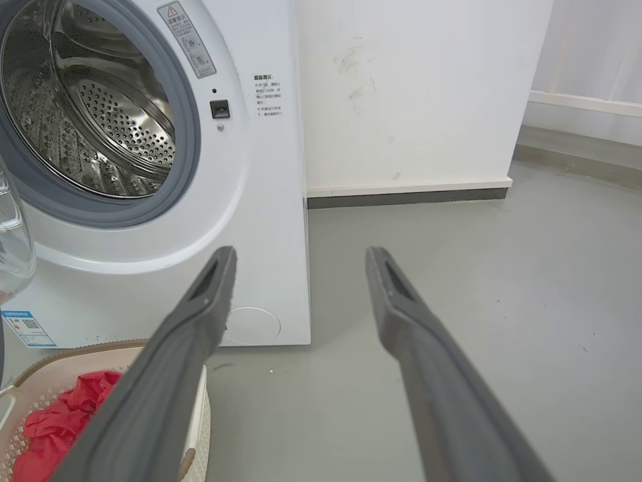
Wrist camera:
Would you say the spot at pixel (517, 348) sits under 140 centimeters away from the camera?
yep
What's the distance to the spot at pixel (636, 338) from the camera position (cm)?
about 70.1 centimeters
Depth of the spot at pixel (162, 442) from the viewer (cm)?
about 5.9 centimeters
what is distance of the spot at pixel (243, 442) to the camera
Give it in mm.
about 547 millimeters
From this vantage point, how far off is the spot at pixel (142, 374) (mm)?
about 67 millimeters
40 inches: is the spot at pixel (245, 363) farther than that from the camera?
nope
